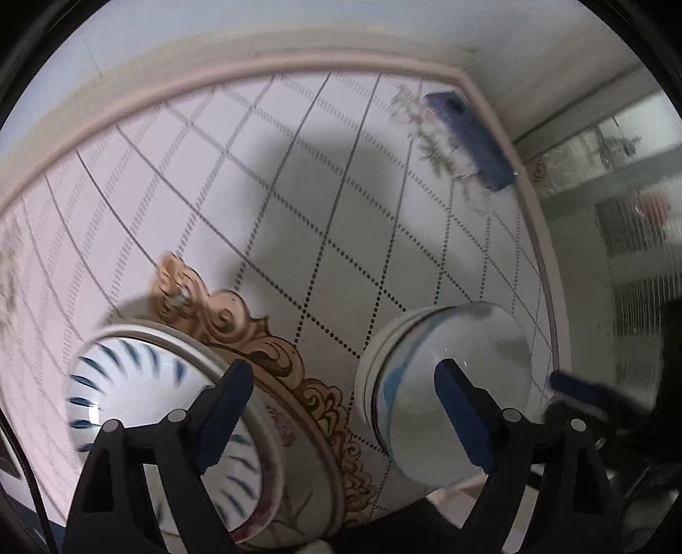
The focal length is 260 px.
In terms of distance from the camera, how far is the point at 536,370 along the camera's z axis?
267 mm

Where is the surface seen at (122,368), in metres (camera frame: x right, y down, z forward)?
(-0.167, 0.060, 0.140)

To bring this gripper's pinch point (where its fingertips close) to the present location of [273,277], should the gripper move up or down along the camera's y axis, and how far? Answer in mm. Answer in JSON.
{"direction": "up", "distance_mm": 44}

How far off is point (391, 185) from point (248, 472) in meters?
0.275

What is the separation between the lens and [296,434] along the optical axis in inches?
7.68

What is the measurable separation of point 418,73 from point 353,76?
111mm

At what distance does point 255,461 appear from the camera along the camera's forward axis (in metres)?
0.148

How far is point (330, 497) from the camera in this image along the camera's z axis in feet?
0.633

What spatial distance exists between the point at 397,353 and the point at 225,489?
0.176 metres

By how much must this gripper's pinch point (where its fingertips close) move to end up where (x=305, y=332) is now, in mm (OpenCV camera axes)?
(-28, 0, 76)

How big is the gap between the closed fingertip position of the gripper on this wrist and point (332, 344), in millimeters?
81

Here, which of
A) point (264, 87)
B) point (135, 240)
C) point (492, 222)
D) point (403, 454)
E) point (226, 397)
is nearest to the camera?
point (226, 397)

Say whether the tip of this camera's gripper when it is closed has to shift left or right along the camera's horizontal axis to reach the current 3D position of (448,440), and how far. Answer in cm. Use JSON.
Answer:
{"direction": "right", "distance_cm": 5.9}

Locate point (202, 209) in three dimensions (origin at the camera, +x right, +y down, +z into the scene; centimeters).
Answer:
(-11.8, -6.7, 19.3)

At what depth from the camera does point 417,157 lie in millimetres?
248

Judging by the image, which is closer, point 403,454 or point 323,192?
point 403,454

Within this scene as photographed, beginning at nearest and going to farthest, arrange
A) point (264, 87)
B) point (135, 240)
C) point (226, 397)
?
point (226, 397)
point (135, 240)
point (264, 87)

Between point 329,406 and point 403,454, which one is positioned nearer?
point 403,454

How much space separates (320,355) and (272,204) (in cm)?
13.1

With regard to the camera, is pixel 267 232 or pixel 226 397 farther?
pixel 267 232

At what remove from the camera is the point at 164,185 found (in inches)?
7.28

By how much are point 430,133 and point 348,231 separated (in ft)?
0.561

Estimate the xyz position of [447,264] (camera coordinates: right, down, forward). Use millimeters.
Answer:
(104, -23, 243)

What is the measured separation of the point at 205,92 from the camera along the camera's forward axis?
19.8 centimetres

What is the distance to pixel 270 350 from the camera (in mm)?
198

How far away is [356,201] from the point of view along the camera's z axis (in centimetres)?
22.6

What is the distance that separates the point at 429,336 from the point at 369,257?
4.55 inches
